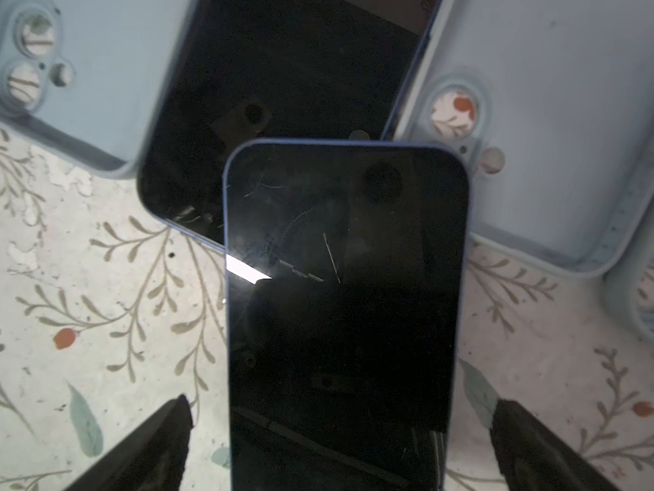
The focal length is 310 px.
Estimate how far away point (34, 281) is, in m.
0.127
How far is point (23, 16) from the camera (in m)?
0.116
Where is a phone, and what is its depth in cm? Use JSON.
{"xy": [345, 217], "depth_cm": 8.9}
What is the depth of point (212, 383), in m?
0.122
